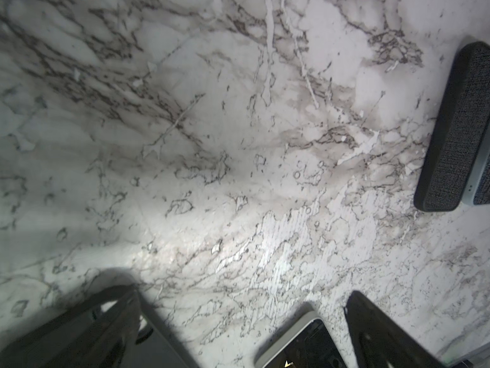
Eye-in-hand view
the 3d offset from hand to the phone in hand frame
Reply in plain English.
About 5.9cm right, 11.8cm down and 4.5cm forward.
